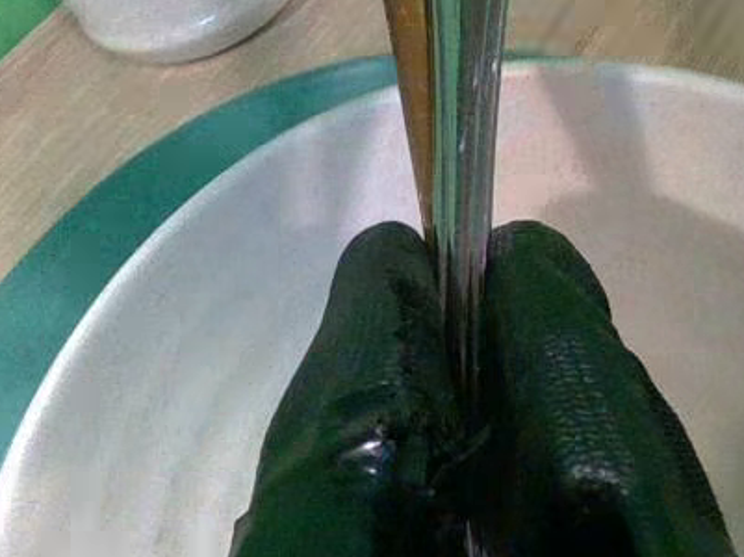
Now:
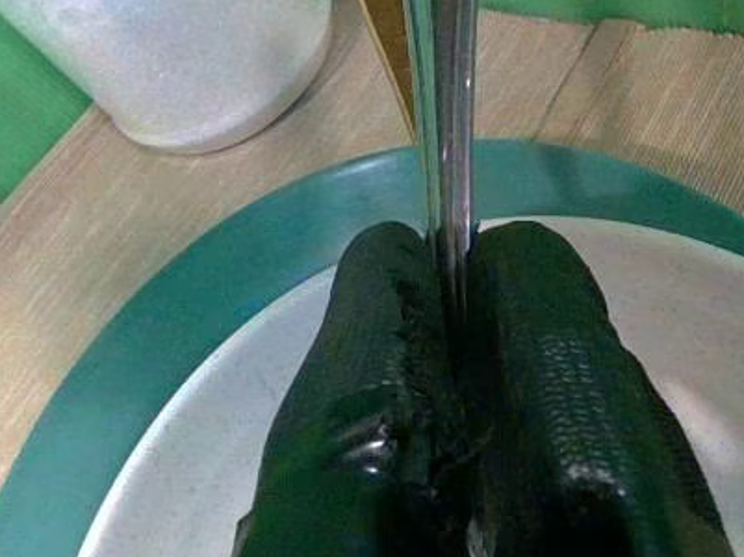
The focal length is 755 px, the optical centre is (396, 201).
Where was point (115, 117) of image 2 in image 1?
[83, 18]
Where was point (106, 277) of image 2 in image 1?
[61, 185]
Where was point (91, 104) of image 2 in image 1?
[59, 5]
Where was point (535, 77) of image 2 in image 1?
[534, 1]
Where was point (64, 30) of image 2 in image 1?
out of view
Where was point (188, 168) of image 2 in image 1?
[157, 78]
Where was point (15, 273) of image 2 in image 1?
out of view
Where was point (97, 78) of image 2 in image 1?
out of view
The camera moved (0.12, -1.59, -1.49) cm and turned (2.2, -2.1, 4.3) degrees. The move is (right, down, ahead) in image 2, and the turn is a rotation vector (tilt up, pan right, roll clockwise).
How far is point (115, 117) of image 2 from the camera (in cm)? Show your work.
Same point in image 1: (83, 18)
Lens distortion: small
Without the rotation = (83, 18) rotated by (-2.2, 2.1, -4.3) degrees = (106, 73)
Disparity in y = 73 - 117 = -44 px
Pixels from centre = 73 - 201 = -128 px
Depth = (focal length * move down - pixels from centre * move ahead) / disparity = (755 * (-1.59) - (-128) * (-1.49)) / (-44) = (-1200.45 - 190.72) / (-44) = -1391.17 / (-44) = 31.6 cm
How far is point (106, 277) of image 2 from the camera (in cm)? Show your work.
Same point in image 1: (61, 185)
Lens distortion: small
Without the rotation = (61, 185) rotated by (-2.2, 2.1, -4.3) degrees = (94, 238)
Disparity in y = 238 - 277 = -39 px
Pixels from centre = 238 - 201 = 37 px
Depth = (focal length * move down - pixels from centre * move ahead) / disparity = (755 * (-1.59) - 37 * (-1.49)) / (-39) = (-1200.45 - (-55.13)) / (-39) = -1145.32 / (-39) = 29.4 cm
